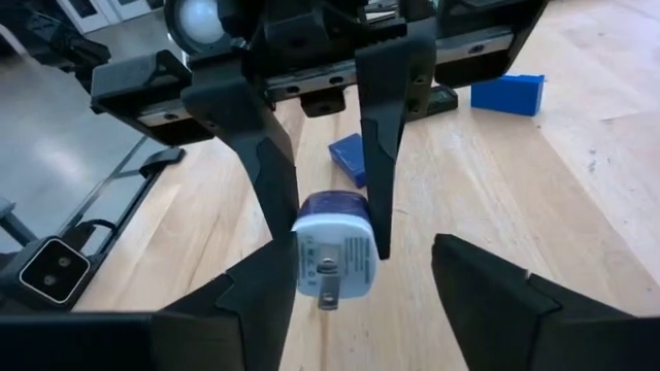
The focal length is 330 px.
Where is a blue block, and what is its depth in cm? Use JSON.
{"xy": [509, 94], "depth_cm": 31.5}
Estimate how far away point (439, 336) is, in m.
0.190
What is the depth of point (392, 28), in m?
0.128
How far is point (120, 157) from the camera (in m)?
2.532
